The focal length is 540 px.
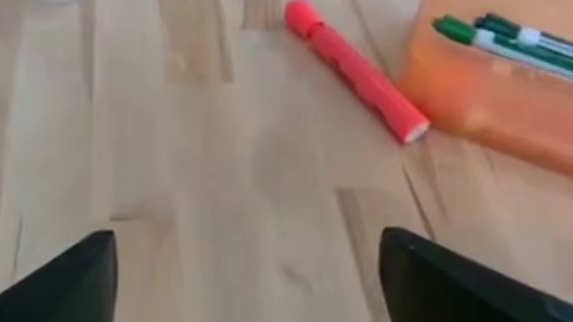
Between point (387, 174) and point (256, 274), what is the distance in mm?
101

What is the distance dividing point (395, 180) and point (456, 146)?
0.051m

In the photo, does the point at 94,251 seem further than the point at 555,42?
No

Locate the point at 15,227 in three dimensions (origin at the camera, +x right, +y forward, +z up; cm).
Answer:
(-13.3, 24.8, -3.2)

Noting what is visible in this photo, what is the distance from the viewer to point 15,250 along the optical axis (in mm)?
242

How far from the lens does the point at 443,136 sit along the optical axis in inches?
13.44

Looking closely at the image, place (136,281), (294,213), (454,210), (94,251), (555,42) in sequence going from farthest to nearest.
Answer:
(555,42) > (454,210) > (294,213) > (136,281) > (94,251)

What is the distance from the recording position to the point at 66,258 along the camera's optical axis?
0.085 meters

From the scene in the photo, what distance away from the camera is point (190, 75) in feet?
1.085

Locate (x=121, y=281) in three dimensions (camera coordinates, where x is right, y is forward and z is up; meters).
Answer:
(-0.078, 0.245, -0.057)

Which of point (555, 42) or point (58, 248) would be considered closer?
point (58, 248)

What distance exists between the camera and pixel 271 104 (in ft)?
1.083

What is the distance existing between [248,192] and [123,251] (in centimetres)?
7.4

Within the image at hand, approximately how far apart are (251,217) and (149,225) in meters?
0.053

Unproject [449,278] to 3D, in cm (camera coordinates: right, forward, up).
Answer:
(2.5, 8.8, -1.8)

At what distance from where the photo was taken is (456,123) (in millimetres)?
334

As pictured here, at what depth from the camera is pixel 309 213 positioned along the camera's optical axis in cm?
28.9

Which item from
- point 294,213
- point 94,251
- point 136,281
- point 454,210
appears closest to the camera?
point 94,251

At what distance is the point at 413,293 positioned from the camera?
0.321 feet

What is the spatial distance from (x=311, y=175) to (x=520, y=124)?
121mm

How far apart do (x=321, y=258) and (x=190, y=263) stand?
0.216 feet

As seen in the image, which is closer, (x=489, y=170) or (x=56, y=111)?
(x=56, y=111)

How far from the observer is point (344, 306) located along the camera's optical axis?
263 millimetres
